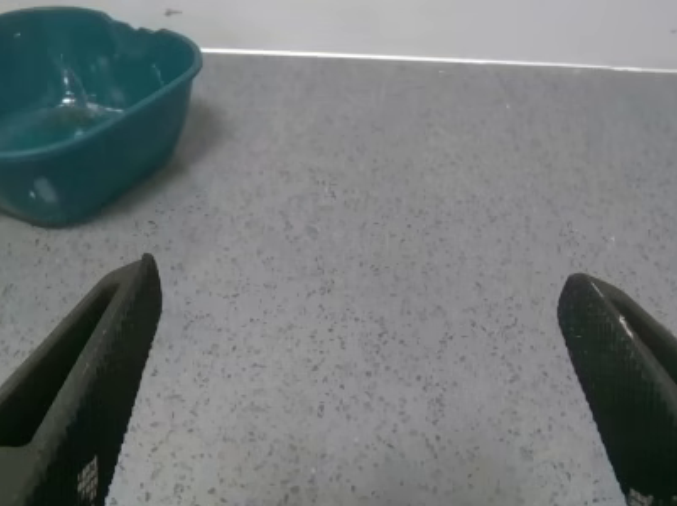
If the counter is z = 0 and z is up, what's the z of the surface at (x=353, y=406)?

It's 0 millimeters up.

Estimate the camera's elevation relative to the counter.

The camera is at 253 millimeters.

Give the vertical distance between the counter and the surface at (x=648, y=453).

It's 173 millimeters up.

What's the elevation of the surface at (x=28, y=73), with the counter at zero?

It's 39 millimeters up.

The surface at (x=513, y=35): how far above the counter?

It's 28 millimeters up.

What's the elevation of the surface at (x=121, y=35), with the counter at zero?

Its height is 67 millimeters.

